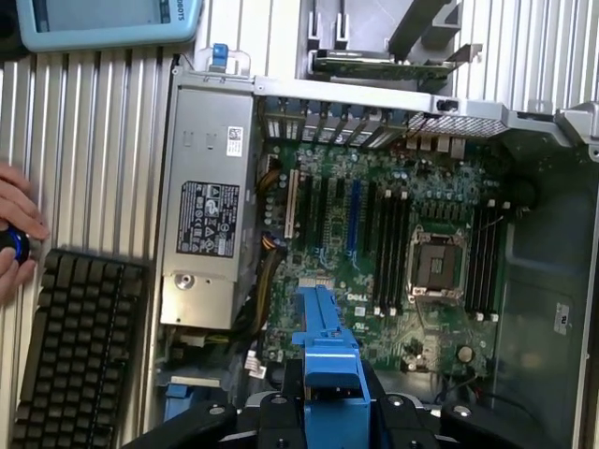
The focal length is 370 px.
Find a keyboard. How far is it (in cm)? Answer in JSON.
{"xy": [76, 347], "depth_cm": 46.0}
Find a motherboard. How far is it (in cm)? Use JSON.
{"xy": [374, 235], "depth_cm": 48.0}
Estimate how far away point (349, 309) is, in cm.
48.3
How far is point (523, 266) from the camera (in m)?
0.455
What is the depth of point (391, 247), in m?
0.481
